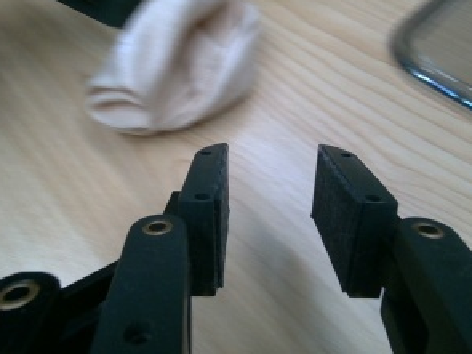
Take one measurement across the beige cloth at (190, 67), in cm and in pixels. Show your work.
Physical span ≈ 5.5 cm
Endpoints: (132, 15), (230, 103)
Span in the image = √((230 - 132)² + (103 - 15)²) = 132 px
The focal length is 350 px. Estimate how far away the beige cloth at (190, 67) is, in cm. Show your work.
Distance = focal length × physical span / span in the image = 350 × 5.5 / 132 = 14.6 cm
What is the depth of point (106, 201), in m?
0.140
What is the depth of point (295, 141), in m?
0.151
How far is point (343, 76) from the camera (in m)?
0.171
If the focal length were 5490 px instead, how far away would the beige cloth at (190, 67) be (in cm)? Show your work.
Distance = focal length × physical span / span in the image = 5490 × 5.5 / 132 = 228.8 cm
